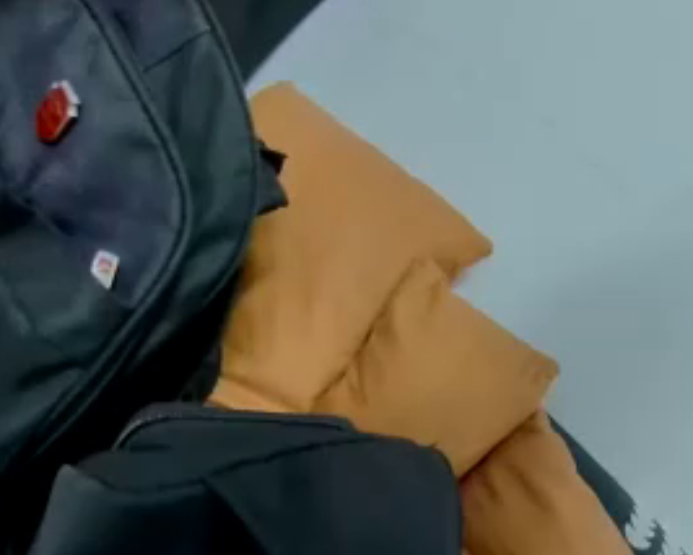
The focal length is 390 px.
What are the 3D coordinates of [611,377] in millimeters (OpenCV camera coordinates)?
(363, 128, 450)

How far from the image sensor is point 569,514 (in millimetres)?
298

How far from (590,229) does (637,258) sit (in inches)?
3.19

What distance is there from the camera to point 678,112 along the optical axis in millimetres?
462

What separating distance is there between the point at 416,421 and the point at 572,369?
0.27m

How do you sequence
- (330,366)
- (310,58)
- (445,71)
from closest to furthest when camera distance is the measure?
(330,366) → (445,71) → (310,58)

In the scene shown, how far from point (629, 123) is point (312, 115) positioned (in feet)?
1.52

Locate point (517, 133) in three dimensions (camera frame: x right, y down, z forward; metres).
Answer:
(0.242, -0.233, 0.572)

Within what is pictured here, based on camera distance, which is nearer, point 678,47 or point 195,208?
point 195,208

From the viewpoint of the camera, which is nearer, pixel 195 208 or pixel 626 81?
pixel 195 208

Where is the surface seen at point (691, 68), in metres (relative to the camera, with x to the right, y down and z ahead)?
(0.493, -0.384, 0.460)

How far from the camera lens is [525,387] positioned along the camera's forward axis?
0.38 metres

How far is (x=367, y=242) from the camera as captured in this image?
466 millimetres

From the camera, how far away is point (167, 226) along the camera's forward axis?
24.2cm

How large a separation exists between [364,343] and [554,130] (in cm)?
42.9

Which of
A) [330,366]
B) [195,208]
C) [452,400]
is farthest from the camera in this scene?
[330,366]

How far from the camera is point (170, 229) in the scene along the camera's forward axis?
0.24 meters

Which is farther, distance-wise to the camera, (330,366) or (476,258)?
(476,258)

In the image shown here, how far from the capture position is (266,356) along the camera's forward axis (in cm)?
43.1

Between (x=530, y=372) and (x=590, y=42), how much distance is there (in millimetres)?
555

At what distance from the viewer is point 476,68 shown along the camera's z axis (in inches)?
24.38

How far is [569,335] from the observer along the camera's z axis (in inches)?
19.24

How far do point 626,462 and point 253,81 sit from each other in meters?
0.97
